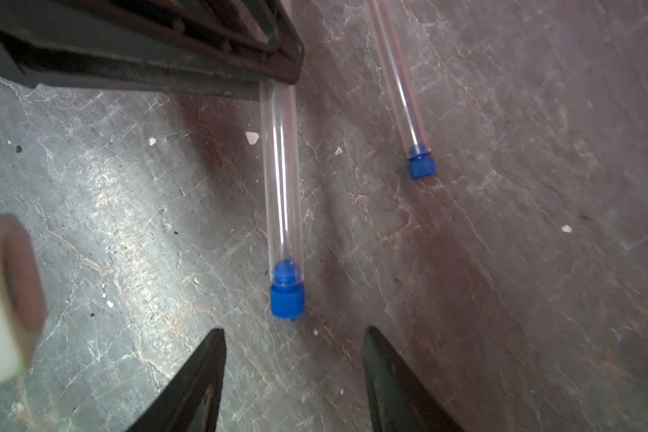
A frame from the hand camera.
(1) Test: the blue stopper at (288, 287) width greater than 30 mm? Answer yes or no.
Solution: no
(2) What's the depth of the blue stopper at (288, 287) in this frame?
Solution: Its depth is about 0.110 m.
